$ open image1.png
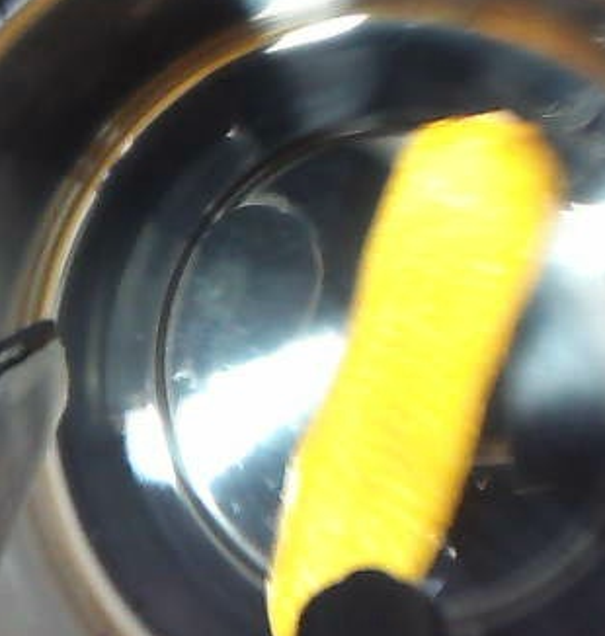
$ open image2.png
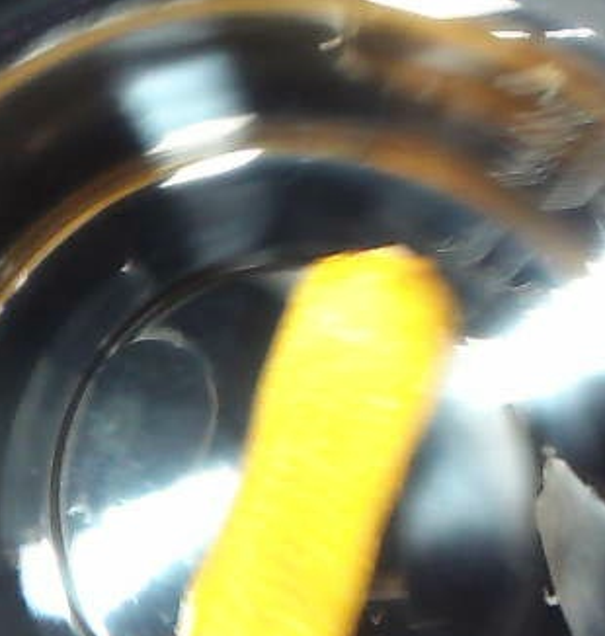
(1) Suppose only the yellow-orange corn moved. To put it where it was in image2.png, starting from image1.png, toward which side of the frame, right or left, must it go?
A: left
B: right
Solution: A
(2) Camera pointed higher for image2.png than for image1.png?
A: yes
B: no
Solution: A
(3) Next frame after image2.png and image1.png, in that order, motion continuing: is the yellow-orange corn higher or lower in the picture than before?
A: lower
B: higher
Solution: B
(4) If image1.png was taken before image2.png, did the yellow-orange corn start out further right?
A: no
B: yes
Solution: B
